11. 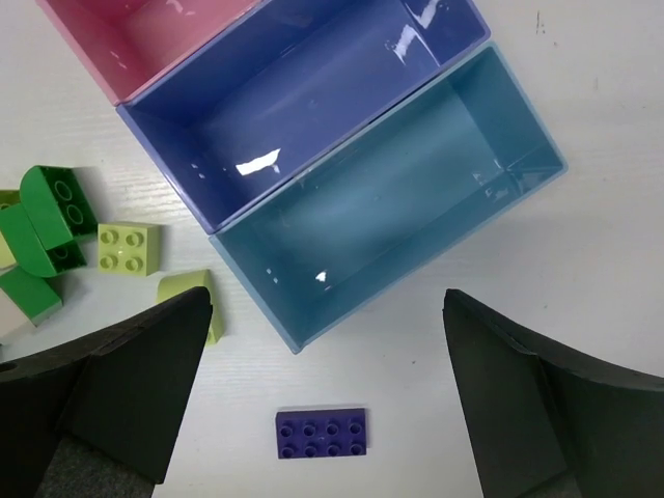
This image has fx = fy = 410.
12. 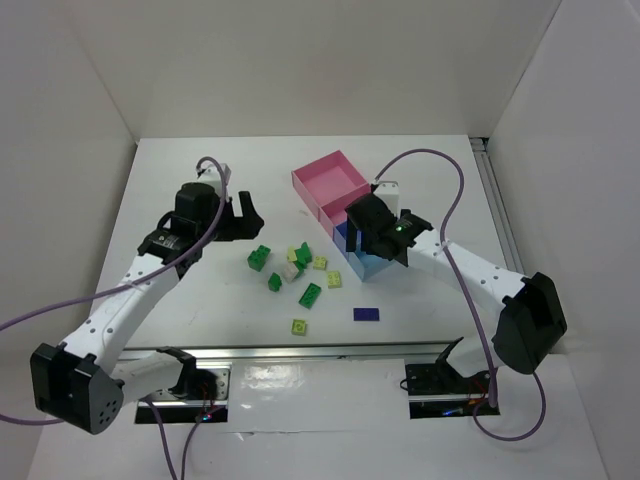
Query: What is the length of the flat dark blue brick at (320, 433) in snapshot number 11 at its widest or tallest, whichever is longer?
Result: 6.4 cm
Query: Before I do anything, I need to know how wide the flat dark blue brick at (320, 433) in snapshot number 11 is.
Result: 3.5 cm
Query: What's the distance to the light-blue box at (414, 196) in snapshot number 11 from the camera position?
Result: 26.9 cm
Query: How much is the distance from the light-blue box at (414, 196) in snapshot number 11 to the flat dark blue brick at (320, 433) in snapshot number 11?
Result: 18.0 cm
